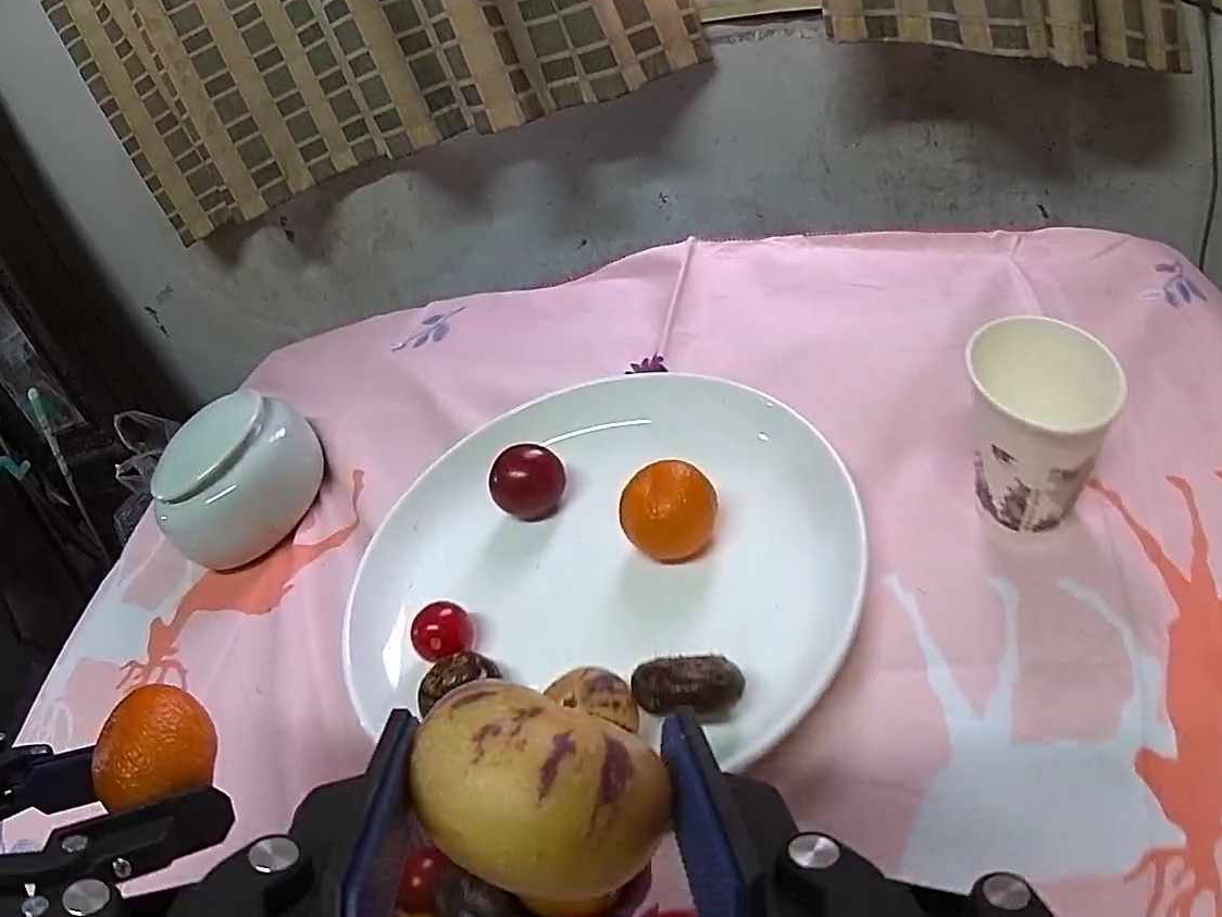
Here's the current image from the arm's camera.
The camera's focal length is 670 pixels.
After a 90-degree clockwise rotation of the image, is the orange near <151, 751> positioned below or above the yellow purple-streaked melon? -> Above
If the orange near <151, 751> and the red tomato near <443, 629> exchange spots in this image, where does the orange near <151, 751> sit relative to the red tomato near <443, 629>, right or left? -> Right
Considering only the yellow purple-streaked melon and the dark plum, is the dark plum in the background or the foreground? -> The background
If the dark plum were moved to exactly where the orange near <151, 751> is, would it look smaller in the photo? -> No
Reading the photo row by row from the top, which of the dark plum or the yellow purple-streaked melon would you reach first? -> The dark plum
